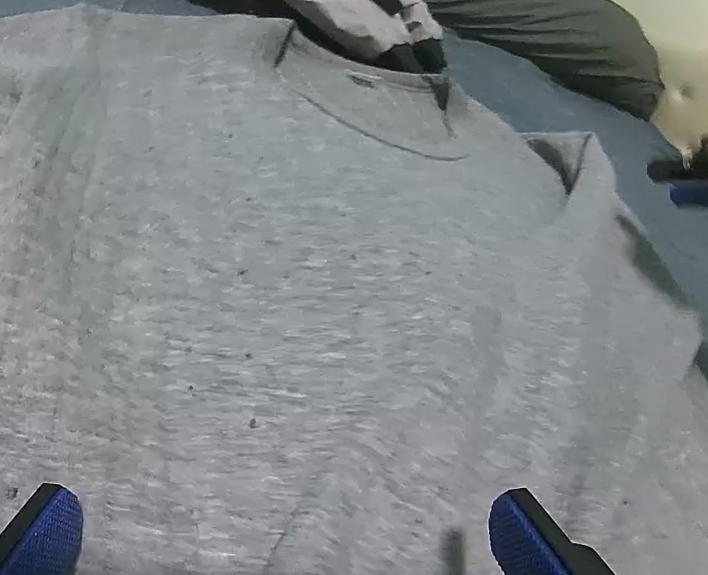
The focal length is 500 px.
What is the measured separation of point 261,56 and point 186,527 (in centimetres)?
31.0

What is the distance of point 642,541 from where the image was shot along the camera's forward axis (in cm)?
18.8

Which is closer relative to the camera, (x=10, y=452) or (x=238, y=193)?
(x=10, y=452)

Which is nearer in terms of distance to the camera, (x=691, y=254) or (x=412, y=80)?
(x=412, y=80)

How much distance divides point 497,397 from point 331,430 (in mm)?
83

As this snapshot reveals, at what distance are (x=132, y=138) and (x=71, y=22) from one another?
0.415 ft

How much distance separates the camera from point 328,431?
156mm

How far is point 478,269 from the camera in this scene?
0.261 m

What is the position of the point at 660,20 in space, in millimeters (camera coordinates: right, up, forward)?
(792, 684, 963)

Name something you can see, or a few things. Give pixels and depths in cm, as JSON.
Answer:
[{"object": "grey sweatshirt", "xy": [266, 307], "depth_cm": 17.9}]

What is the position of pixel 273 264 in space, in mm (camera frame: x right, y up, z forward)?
(-32, 9, 195)

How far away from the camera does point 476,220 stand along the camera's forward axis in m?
0.298

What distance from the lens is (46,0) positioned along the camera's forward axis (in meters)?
0.314

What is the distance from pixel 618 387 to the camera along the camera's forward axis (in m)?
0.256

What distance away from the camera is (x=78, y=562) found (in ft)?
0.302

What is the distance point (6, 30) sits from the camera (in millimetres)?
225

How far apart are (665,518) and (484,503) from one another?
13.2cm

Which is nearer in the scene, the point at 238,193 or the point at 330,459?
the point at 330,459
